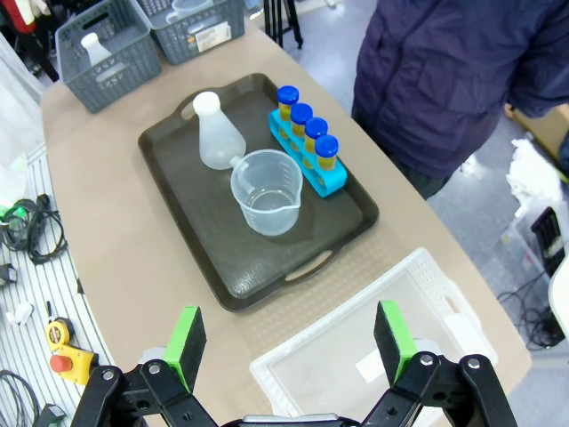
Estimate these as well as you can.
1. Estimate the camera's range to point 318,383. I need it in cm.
43.2 cm.
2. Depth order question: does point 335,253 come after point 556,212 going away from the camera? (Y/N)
N.
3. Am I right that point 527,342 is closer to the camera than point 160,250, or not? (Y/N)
N.
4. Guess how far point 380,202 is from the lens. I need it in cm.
53.3 cm.
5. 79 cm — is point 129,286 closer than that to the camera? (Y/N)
Y.
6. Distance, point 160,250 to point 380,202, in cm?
38.0 cm.
